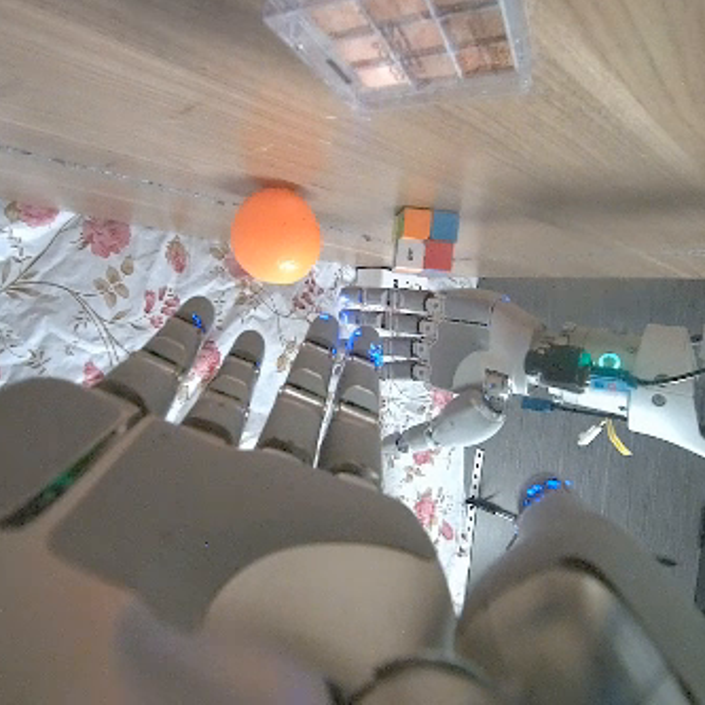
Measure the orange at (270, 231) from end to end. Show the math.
Real size: about 7.0 cm
Edges: (244, 205), (308, 269)
Size in the image = sqrt((308 - 244)^2 + (269 - 205)^2) = 91 px
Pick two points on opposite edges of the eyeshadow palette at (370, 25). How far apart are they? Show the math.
Real size: about 7.9 cm
Edges: (280, 36), (522, 9)
Size in the image = sqrt((522 - 280)^2 + (36 - 9)^2) = 244 px
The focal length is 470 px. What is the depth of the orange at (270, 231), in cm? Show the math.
Depth = focal length * real size / size in the image = 470 * 7.0 / 91 = 36.2 cm
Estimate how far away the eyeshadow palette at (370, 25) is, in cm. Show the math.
Depth = focal length * real size / size in the image = 470 * 7.9 / 244 = 15.2 cm
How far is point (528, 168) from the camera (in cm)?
29.0
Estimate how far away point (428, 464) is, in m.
1.100
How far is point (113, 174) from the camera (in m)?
0.402
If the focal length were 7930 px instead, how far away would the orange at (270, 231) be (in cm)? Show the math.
Depth = focal length * real size / size in the image = 7930 * 7.0 / 91 = 610.0 cm
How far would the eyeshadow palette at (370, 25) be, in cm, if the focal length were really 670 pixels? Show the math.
Depth = focal length * real size / size in the image = 670 * 7.9 / 244 = 21.7 cm
